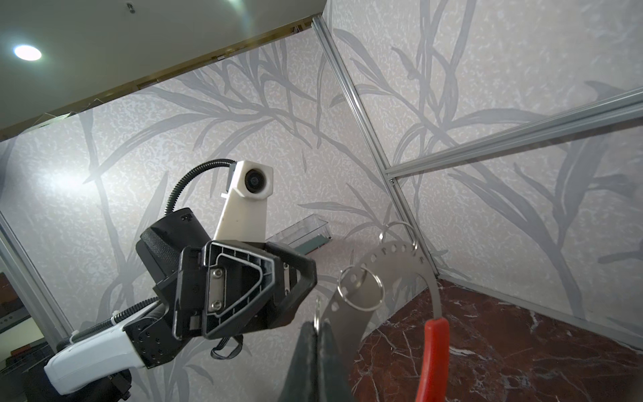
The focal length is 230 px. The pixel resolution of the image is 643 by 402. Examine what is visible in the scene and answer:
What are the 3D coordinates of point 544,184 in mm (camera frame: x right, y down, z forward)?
(446, -34, 435)

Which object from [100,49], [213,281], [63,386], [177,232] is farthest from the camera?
[100,49]

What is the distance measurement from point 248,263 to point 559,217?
23.36 inches

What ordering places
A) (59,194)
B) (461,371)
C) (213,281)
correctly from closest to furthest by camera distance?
(213,281) < (461,371) < (59,194)

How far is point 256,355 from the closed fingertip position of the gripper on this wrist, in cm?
75.4

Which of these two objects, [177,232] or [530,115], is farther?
[530,115]

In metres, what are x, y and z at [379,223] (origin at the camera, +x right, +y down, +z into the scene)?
(0.242, 0.071, 0.828)

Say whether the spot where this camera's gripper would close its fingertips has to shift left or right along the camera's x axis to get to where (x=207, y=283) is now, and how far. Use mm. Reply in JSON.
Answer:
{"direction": "left", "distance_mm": 79}

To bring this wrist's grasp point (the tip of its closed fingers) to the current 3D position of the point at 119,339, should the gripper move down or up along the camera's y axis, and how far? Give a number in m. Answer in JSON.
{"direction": "down", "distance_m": 0.093}

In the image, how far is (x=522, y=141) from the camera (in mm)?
403

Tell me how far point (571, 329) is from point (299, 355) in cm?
67.5

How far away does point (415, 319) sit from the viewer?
26.72 inches

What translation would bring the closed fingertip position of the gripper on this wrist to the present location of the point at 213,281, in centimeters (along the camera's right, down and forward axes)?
(-7.4, 0.5, 7.6)

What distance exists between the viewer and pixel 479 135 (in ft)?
1.630

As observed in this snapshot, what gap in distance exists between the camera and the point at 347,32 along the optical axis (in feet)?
2.313

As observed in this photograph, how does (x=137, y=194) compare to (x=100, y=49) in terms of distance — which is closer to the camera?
(x=137, y=194)

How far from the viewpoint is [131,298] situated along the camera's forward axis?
2.061ft

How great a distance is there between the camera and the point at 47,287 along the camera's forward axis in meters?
0.576

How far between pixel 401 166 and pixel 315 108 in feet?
1.132

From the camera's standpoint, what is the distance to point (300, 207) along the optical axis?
29.84 inches

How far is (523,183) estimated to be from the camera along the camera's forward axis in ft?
1.521

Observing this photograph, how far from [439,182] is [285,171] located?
0.468m

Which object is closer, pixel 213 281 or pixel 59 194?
pixel 213 281

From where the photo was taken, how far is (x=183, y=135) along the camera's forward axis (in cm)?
67.4

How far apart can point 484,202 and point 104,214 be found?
0.997m

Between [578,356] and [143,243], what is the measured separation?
0.717 m

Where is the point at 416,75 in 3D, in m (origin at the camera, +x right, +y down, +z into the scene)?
(0.258, -0.299, 0.565)
